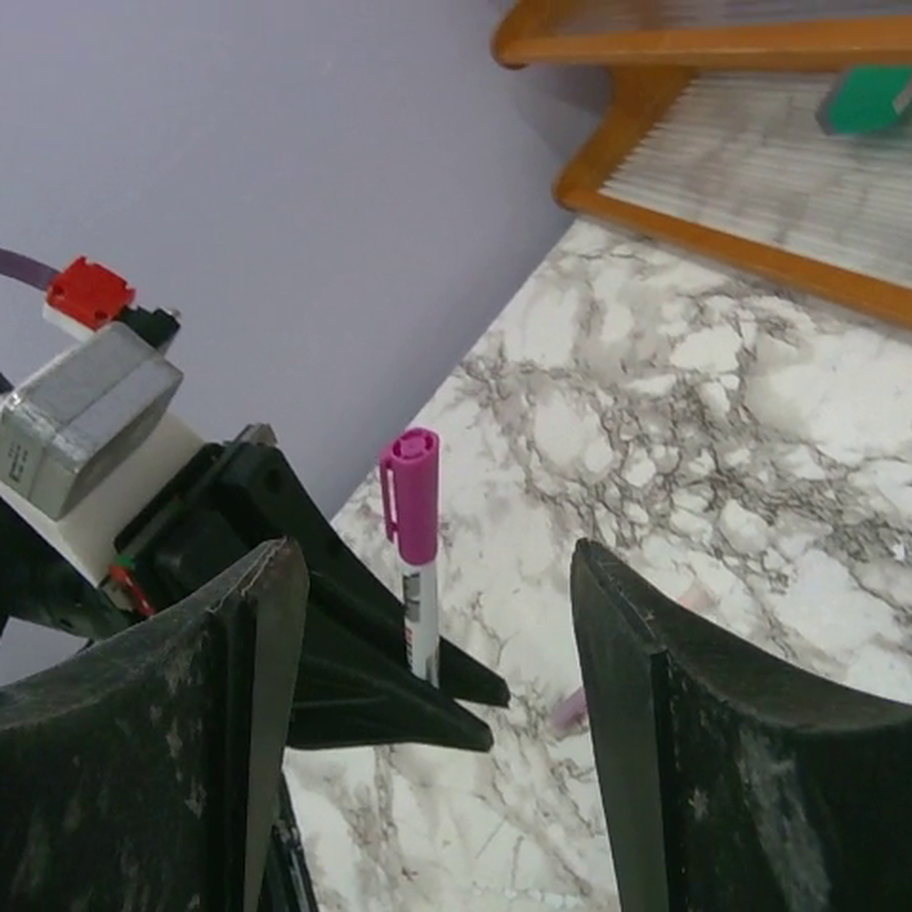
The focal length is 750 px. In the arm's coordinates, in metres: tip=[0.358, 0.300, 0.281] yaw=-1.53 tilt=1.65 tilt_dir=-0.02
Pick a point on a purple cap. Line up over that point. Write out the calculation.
Purple cap: pixel (409, 466)
Where the gripper would land: (887, 877)
Gap right in the picture ≈ -0.010 m
Gap up in the picture ≈ 0.033 m
Picture right, in the arm's axes = (cos(yaw), sin(yaw)) = (cos(-1.53), sin(-1.53)) = (0.041, -0.999)
Picture up, in the arm's axes = (-sin(yaw), cos(yaw)) = (0.999, 0.041)
Move = gap right × picture right + gap up × picture up = -0.010 × (0.041, -0.999) + 0.033 × (0.999, 0.041) = (0.033, 0.011) m
Target = tip + move = (0.358, 0.300) + (0.033, 0.011) = (0.391, 0.311) m
Length of the move = √(0.033² + 0.011²) = 0.035 m
Lined up before moving (within 0.02 m)? 0.035 ≥ 0.02, so no
